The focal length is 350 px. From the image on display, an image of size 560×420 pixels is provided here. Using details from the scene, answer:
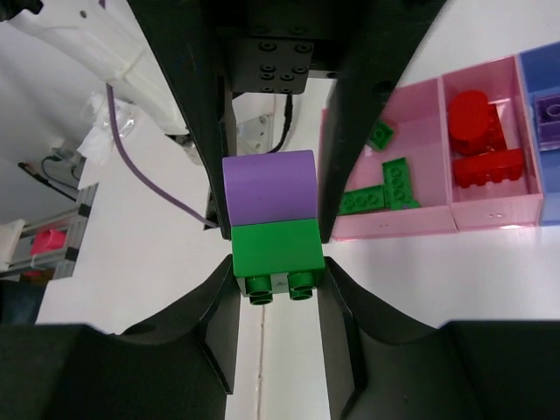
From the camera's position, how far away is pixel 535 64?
0.358m

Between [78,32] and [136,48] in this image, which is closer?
[78,32]

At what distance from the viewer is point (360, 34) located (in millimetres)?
109

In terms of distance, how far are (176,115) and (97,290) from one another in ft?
1.485

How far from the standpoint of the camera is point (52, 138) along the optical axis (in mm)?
1160

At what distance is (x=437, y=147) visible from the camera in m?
0.431

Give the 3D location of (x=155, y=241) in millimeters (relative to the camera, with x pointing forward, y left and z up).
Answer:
(649, 248, -50)

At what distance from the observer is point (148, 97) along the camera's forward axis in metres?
0.400

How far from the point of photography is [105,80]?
0.381 metres

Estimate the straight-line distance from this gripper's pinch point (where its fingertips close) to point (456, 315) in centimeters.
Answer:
28.6

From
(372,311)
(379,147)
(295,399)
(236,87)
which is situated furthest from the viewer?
(379,147)

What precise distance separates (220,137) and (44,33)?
0.996 feet

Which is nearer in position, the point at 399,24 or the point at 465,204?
the point at 399,24

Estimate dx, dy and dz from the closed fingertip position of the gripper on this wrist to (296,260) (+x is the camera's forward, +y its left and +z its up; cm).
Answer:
(-2.9, -0.6, 0.6)

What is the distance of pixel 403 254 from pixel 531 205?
141 mm

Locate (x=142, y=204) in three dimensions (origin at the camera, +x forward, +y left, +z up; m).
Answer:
(0.714, 0.300, 0.021)

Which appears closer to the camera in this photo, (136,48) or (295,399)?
(136,48)

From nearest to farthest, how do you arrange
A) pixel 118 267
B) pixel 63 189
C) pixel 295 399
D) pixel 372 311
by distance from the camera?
pixel 372 311 < pixel 295 399 < pixel 118 267 < pixel 63 189

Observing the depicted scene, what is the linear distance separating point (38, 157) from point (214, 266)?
1.102 m

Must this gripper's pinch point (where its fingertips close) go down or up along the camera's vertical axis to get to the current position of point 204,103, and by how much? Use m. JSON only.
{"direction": "up", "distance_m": 0.062}

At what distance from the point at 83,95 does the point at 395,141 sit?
0.933 m

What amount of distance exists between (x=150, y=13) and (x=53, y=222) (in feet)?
3.027

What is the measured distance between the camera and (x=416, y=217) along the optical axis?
35.4cm

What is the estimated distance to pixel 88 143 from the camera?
2.984 feet

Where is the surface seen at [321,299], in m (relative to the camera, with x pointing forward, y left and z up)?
(0.132, -0.013, -0.033)

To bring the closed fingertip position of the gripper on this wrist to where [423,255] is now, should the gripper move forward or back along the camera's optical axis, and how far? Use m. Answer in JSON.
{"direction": "forward", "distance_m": 0.246}

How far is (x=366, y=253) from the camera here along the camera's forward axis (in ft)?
1.415
